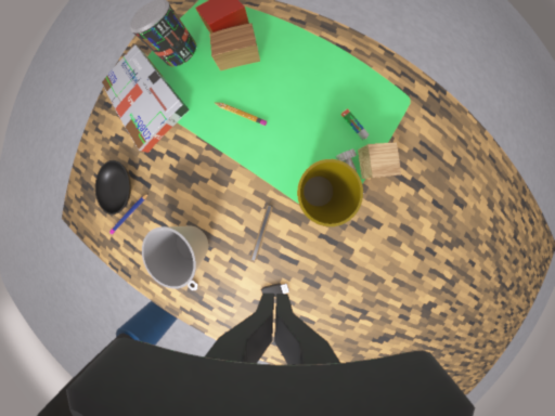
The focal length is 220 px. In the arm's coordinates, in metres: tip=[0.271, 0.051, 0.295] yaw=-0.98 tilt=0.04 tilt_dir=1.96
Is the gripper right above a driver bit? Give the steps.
Driver bit: pixel (261, 232)
Where the gripper would land: (282, 236)
Gap right in the image ≈ -0.031 m
Gap up in the image ≈ 0.006 m
Image right, in the arm's axes = (cos(yaw), sin(yaw)) = (cos(-0.98), sin(-0.98)) = (0.557, -0.830)
Image up, in the arm's axes = (-sin(yaw), cos(yaw)) = (0.830, 0.557)
Move = gap right × image right + gap up × image up = -0.031 × (0.557, -0.830) + 0.006 × (0.830, 0.557) = (-0.012, 0.029) m
New position = tip + move = (0.271, 0.051) + (-0.012, 0.029) = (0.259, 0.080) m
Distance to move = √((-0.012)² + 0.029²) = 0.031 m
Lined up (within 0.02 m)? 0.031 ≥ 0.02, so no
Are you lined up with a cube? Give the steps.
Cube: pixel (379, 160)
Where the gripper would land: (282, 236)
Gap right in the image ≈ 0.122 m
Gap up in the image ≈ 0.114 m
Image right, in the arm's axes = (cos(yaw), sin(yaw)) = (cos(-0.98), sin(-0.98)) = (0.557, -0.830)
Image up, in the arm's axes = (-sin(yaw), cos(yaw)) = (0.830, 0.557)
Move = gap right × image right + gap up × image up = 0.122 × (0.557, -0.830) + 0.114 × (0.830, 0.557) = (0.163, -0.038) m
New position = tip + move = (0.271, 0.051) + (0.163, -0.038) = (0.434, 0.013) m
Distance to move = √(0.163² + (-0.038)²) = 0.167 m
Lined up (within 0.02 m)? 0.167 ≥ 0.02, so no
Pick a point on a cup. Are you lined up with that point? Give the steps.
Cup: pixel (330, 193)
Where the gripper would land: (282, 236)
Gap right in the image ≈ 0.064 m
Gap up in the image ≈ 0.067 m
Image right, in the arm's axes = (cos(yaw), sin(yaw)) = (cos(-0.98), sin(-0.98)) = (0.557, -0.830)
Image up, in the arm's axes = (-sin(yaw), cos(yaw)) = (0.830, 0.557)
Move = gap right × image right + gap up × image up = 0.064 × (0.557, -0.830) + 0.067 × (0.830, 0.557) = (0.091, -0.016) m
New position = tip + move = (0.271, 0.051) + (0.091, -0.016) = (0.362, 0.035) m
Distance to move = √(0.091² + (-0.016)²) = 0.092 m
Lined up (within 0.02 m)? 0.092 ≥ 0.02, so no
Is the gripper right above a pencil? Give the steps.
Pencil: pixel (242, 114)
Where the gripper would land: (282, 236)
Gap right in the image ≈ -0.067 m
Gap up in the image ≈ 0.178 m
Image right, in the arm's axes = (cos(yaw), sin(yaw)) = (cos(-0.98), sin(-0.98)) = (0.557, -0.830)
Image up, in the arm's axes = (-sin(yaw), cos(yaw)) = (0.830, 0.557)
Move = gap right × image right + gap up × image up = -0.067 × (0.557, -0.830) + 0.178 × (0.830, 0.557) = (0.110, 0.155) m
New position = tip + move = (0.271, 0.051) + (0.110, 0.155) = (0.381, 0.206) m
Distance to move = √(0.110² + 0.155²) = 0.190 m
Lined up (within 0.02 m)? 0.190 ≥ 0.02, so no
